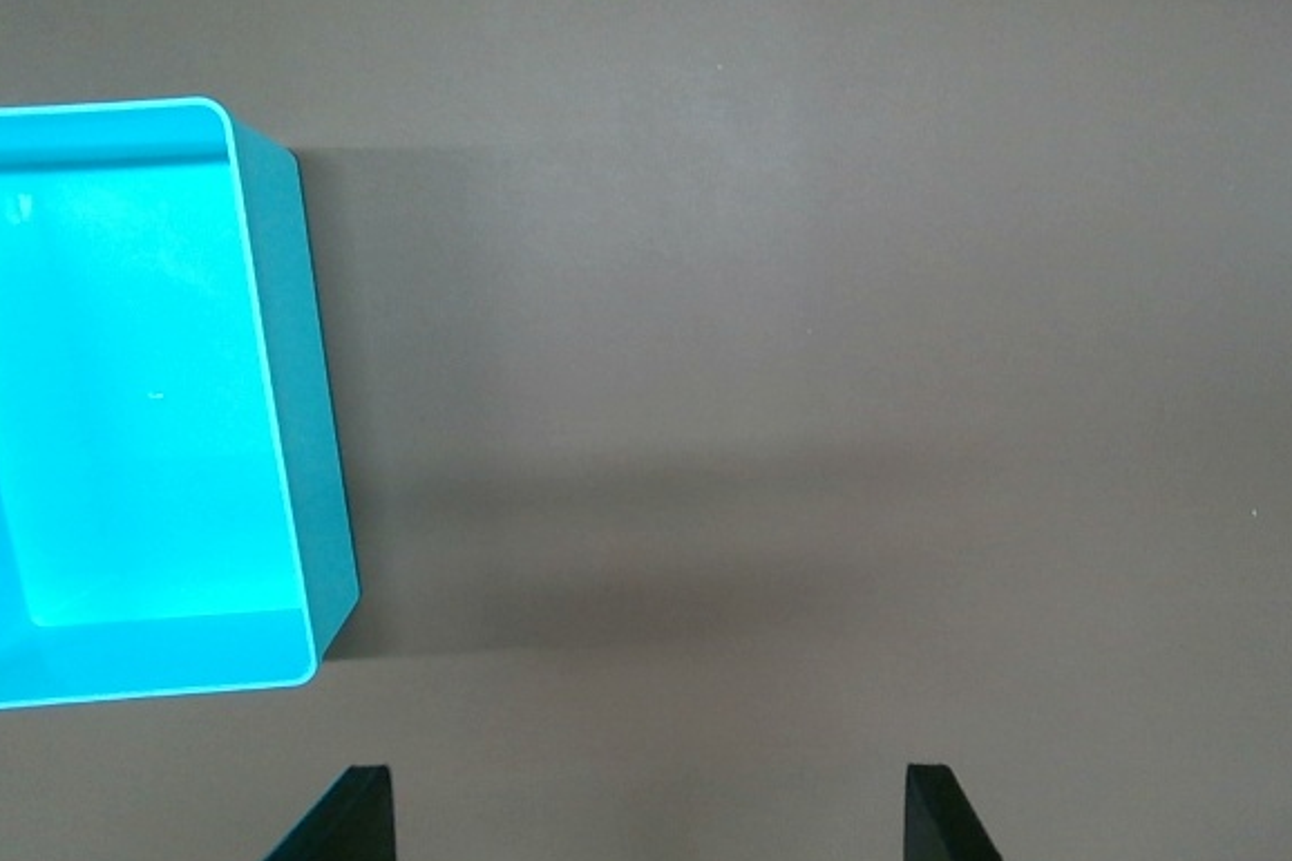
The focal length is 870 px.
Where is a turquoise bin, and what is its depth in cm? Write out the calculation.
Location: (298, 421)
Endpoints: (172, 99), (172, 694)
Size in pixels = 694 - 99 = 595 px
Real size: about 32.7 cm
Distance = focal length * real size / size in pixels = 870 * 32.7 / 595 = 47.8 cm
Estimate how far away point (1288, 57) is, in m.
0.540
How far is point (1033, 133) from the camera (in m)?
0.544
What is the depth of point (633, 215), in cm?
54.5
